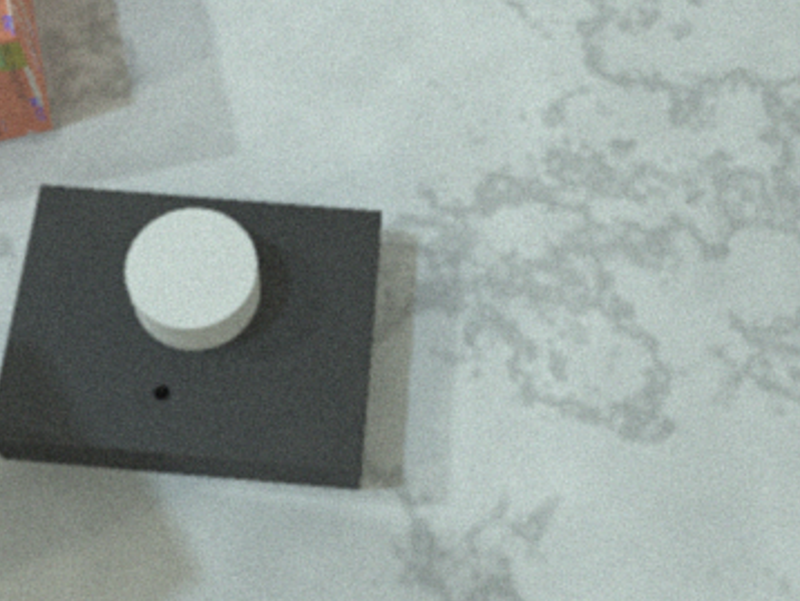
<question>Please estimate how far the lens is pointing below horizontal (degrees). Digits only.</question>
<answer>67</answer>
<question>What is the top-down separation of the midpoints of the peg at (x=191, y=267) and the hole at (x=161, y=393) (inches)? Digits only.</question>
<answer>1.3</answer>
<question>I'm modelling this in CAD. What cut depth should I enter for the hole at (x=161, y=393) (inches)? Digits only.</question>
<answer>0.4</answer>
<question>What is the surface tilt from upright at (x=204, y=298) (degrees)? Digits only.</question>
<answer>90</answer>
